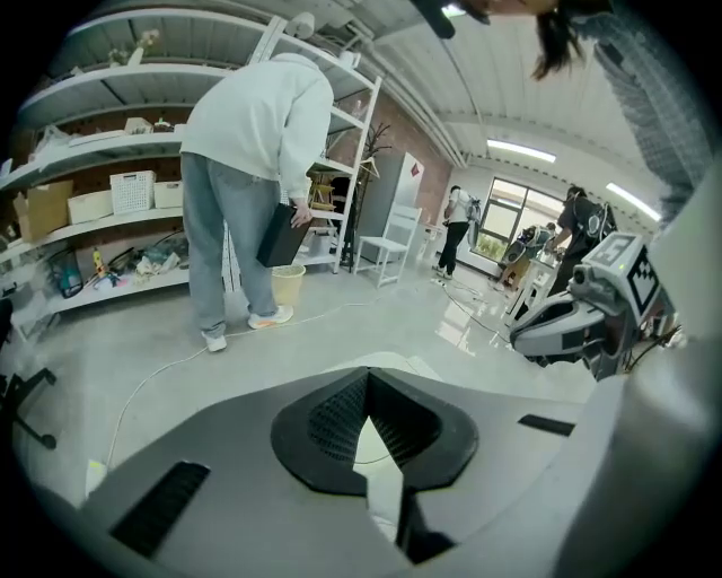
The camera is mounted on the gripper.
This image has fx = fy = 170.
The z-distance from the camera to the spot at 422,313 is 150 cm.
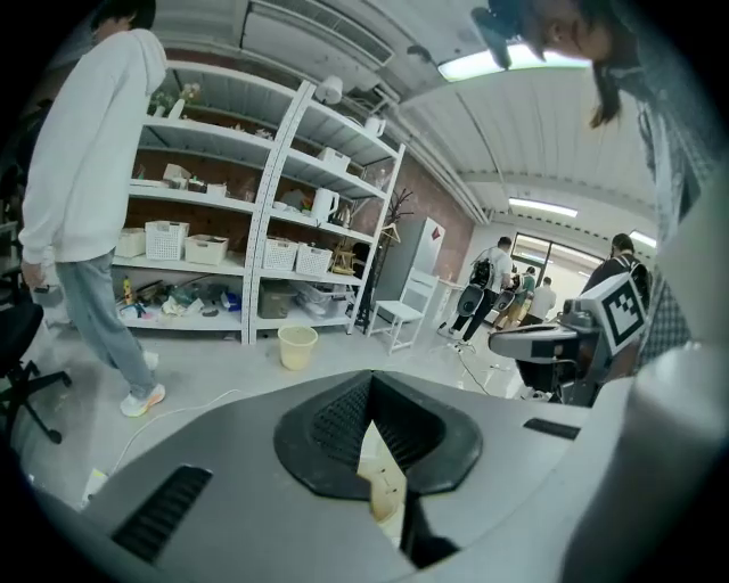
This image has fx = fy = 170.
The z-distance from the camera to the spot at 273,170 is 90 cm.
